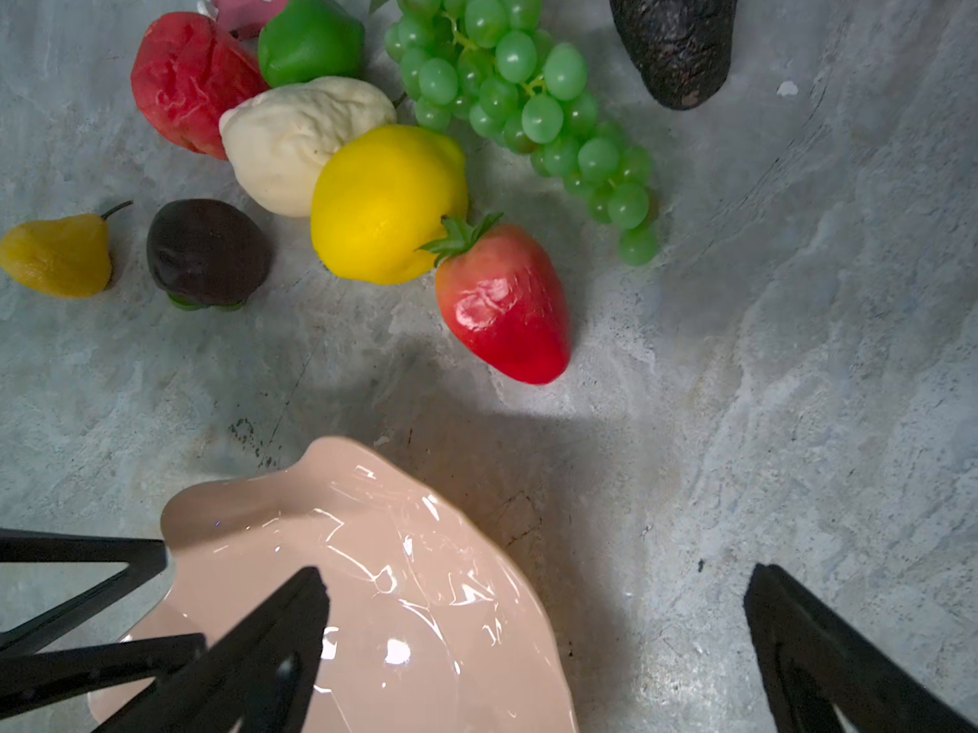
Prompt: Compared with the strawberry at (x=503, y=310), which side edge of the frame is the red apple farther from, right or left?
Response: Right

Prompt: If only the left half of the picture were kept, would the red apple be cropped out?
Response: No

